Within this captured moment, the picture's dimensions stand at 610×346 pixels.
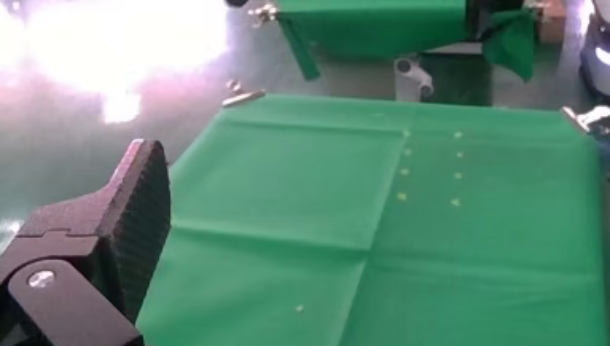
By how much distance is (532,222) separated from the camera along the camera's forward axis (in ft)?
2.767

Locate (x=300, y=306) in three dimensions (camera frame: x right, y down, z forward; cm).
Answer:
(-0.4, 14.3, 76.2)

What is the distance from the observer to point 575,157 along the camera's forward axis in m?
0.939

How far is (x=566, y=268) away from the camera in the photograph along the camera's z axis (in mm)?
775

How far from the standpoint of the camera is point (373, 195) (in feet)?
2.995

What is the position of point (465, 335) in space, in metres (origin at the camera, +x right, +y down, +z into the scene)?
(0.166, 0.166, 0.715)

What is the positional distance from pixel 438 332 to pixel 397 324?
4.4 cm

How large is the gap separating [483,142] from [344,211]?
0.251 m

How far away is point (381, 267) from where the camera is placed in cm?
80.5

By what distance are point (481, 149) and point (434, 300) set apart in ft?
0.990

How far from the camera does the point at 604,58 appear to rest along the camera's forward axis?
205.0 cm

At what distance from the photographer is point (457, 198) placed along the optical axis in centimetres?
89.4

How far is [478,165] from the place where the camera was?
37.22 inches

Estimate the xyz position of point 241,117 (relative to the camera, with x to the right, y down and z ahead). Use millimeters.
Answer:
(-97, -88, 1082)

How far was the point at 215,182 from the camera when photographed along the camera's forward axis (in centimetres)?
94.8
